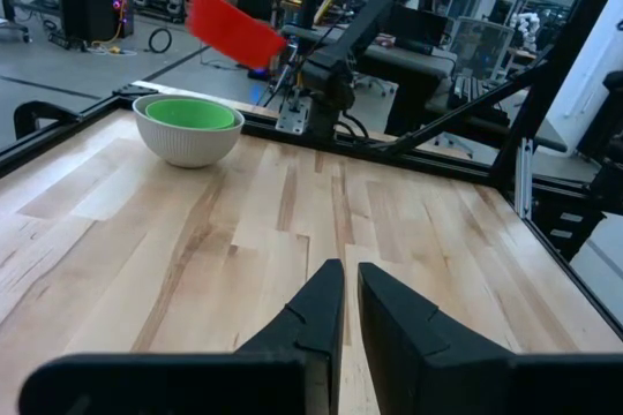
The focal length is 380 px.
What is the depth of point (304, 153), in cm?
66.5
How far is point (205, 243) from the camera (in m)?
0.40
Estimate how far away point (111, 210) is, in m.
0.42
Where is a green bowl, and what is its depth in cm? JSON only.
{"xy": [196, 114], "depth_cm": 57.6}
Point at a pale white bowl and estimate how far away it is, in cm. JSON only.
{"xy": [189, 148], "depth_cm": 48.5}
